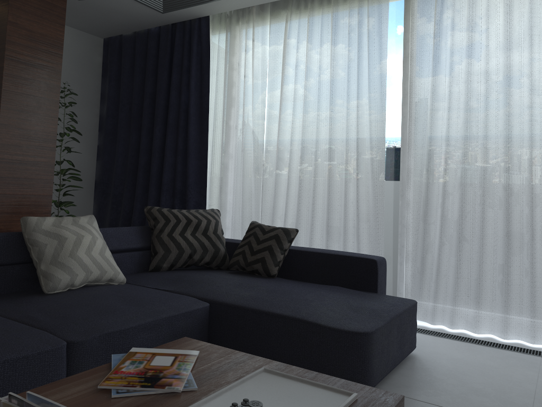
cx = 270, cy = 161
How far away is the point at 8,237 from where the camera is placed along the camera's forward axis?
2.46 metres

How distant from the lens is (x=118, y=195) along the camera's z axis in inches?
198

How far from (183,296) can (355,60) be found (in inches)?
91.1

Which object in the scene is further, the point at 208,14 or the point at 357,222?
the point at 208,14

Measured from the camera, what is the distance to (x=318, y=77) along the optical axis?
392 centimetres

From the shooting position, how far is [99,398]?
1180mm

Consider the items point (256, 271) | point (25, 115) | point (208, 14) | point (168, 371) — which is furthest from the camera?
point (208, 14)

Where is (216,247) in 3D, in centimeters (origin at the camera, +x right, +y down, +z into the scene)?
(-39, 61, 333)

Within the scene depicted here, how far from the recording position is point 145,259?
320 centimetres

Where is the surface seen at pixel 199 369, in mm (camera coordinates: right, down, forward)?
(-213, 621, 1401)

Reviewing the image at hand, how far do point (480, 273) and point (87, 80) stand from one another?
170 inches

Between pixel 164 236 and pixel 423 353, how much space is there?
1793 millimetres

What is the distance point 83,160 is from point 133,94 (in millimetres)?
933

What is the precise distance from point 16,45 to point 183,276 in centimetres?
214

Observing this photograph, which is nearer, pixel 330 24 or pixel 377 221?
pixel 377 221

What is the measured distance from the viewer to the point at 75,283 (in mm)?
2432

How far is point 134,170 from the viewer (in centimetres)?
495

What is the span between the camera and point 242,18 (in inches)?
173

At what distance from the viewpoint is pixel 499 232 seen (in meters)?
3.08

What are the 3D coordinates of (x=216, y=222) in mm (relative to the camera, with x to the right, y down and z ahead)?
(-402, 449, 3466)

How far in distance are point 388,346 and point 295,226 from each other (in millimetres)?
1736

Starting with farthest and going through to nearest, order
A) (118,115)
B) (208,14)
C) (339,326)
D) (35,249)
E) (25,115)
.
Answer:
(118,115), (208,14), (25,115), (35,249), (339,326)

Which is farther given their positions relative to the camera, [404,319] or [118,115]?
[118,115]
